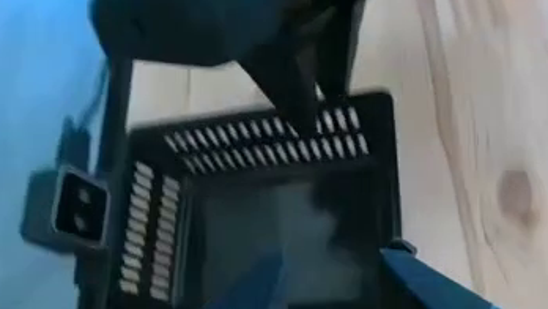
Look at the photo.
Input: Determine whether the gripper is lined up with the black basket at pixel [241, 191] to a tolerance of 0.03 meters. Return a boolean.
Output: False
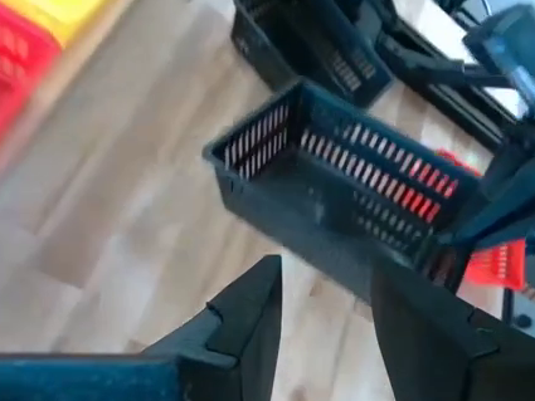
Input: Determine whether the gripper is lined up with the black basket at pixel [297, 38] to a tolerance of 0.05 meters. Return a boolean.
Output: False
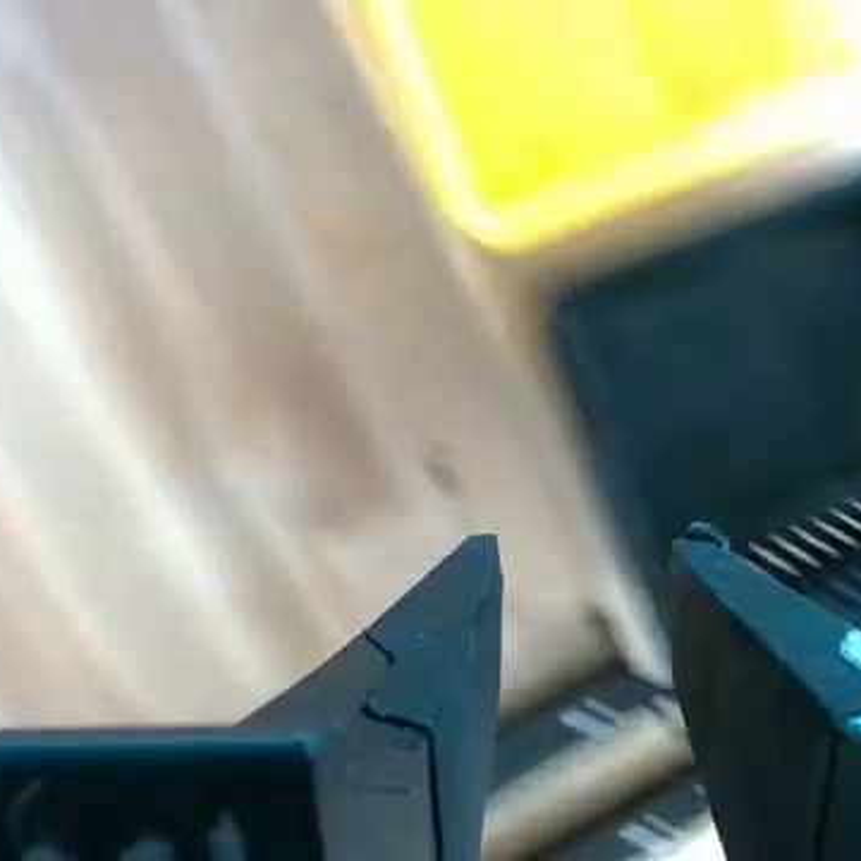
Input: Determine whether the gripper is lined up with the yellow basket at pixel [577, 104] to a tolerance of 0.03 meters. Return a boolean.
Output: False
